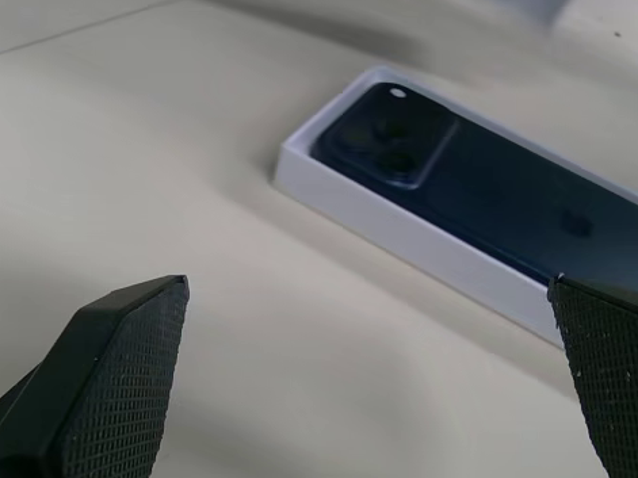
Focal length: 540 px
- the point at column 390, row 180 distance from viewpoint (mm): 200
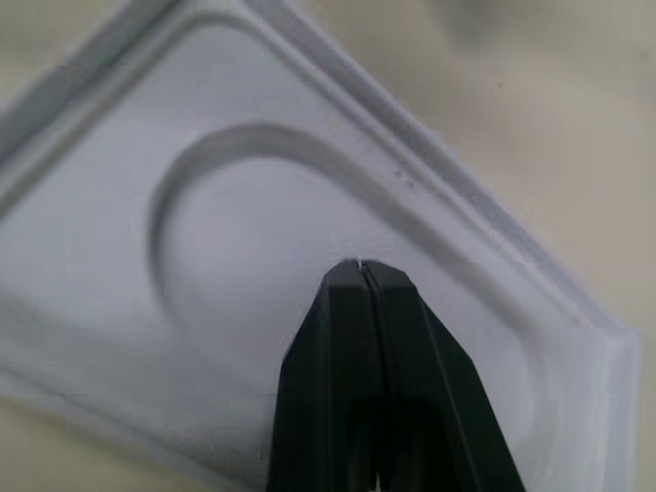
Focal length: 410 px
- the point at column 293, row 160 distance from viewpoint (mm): 110
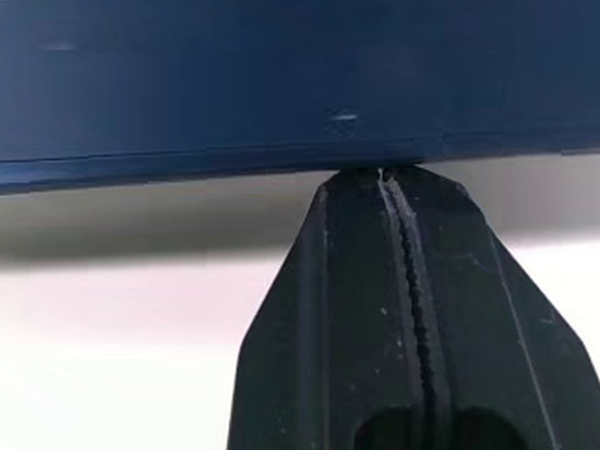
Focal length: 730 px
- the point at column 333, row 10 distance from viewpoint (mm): 91
